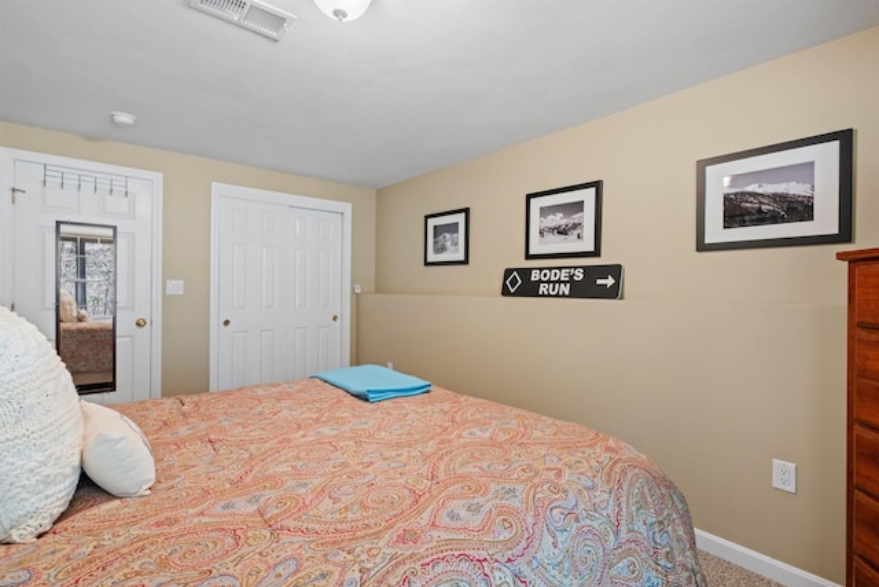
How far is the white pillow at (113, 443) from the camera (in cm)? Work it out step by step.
Edge pixels: (116, 410), (117, 496)
True span ≈ 21.4 cm
Span in pixels = sqrt((117 - 116)^2 + (496 - 410)^2) = 86 px
Focal length ≈ 430 px
Depth = focal length * true span / span in pixels = 430 * 21.4 / 86 = 107.0 cm
